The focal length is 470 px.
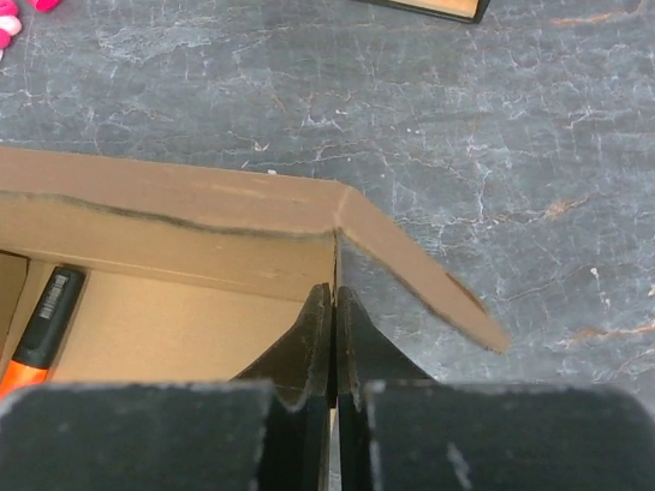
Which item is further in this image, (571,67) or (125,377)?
(571,67)

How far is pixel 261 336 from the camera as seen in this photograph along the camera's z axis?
0.355m

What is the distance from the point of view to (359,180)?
376mm

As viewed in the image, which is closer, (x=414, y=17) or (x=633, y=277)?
(x=633, y=277)

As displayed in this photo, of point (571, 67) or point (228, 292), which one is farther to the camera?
point (571, 67)

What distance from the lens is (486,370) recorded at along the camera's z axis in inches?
13.84

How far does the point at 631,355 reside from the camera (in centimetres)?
35.0

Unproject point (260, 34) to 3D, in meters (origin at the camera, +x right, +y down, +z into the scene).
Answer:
(-0.058, -0.182, 0.399)

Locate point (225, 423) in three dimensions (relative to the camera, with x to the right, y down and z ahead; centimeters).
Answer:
(-0.7, 1.2, 3.3)

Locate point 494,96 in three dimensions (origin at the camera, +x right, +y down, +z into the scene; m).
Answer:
(0.140, -0.125, 0.385)

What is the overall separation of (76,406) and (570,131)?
0.422 m

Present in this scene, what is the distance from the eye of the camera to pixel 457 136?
0.380m

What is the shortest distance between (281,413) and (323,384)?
4.0cm

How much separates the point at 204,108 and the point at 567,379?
358 millimetres

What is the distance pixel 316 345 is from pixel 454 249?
289mm

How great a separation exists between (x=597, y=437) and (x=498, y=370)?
34.8 cm

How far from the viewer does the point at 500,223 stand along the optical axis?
1.208 ft

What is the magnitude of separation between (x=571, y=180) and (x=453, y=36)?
0.157 metres

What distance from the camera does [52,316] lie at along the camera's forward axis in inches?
13.43

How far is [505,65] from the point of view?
1.276ft

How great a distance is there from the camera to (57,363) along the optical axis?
0.354 metres
